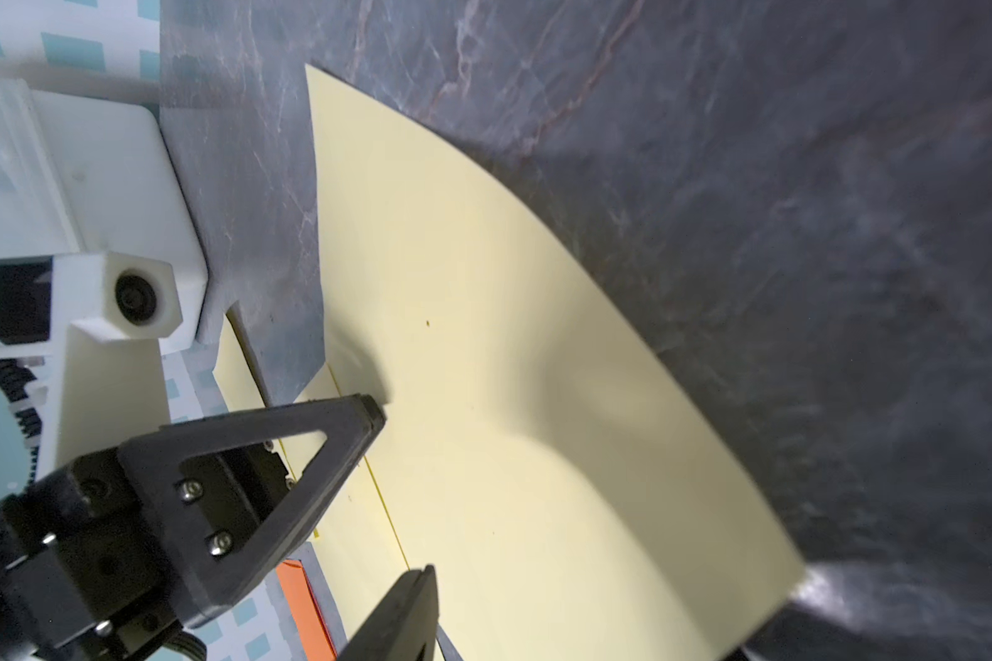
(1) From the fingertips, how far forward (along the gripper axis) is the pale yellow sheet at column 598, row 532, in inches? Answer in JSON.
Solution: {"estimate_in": 0.7}
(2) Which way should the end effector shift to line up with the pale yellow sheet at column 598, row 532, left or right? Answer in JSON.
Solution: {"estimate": "right"}
